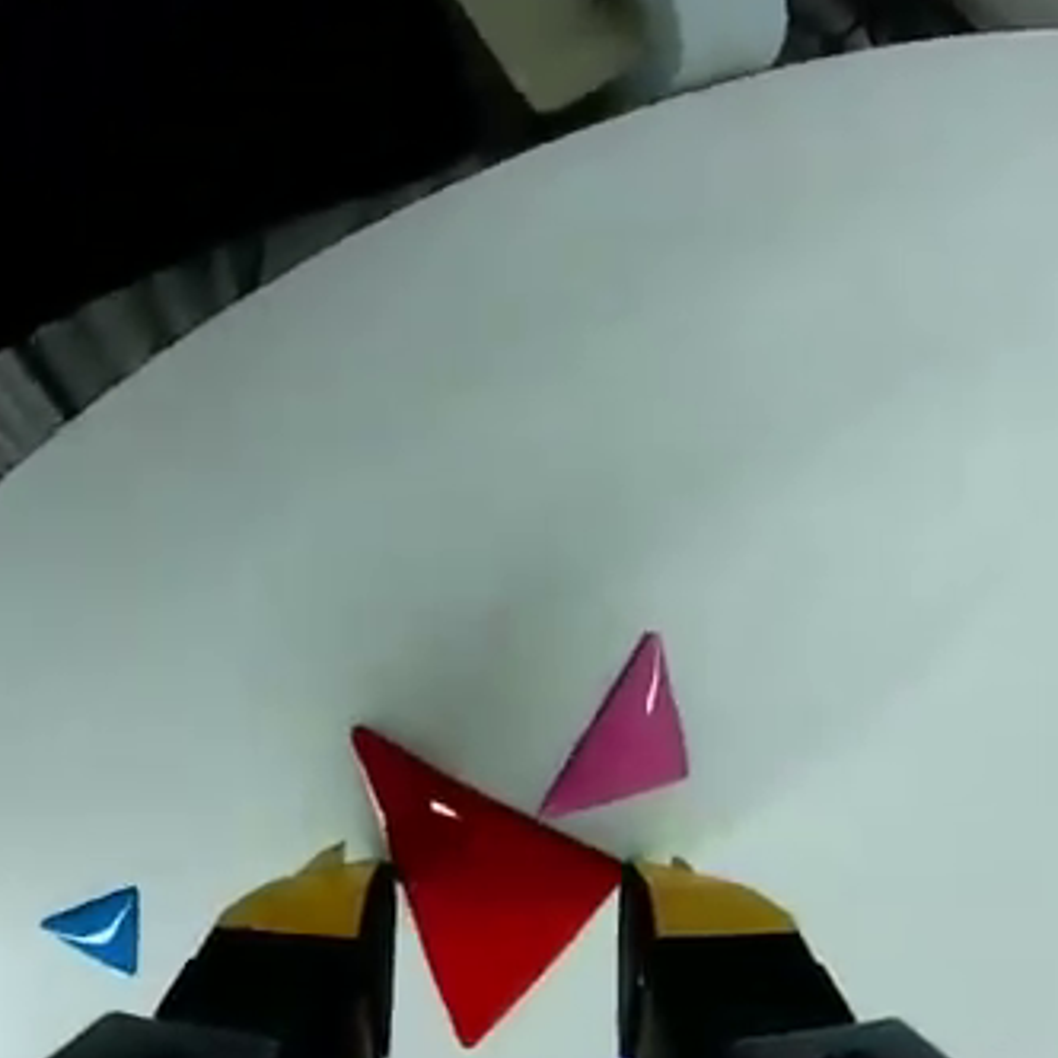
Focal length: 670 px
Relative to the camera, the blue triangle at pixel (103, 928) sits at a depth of 124 millimetres.
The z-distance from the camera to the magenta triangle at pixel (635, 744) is 120 millimetres.
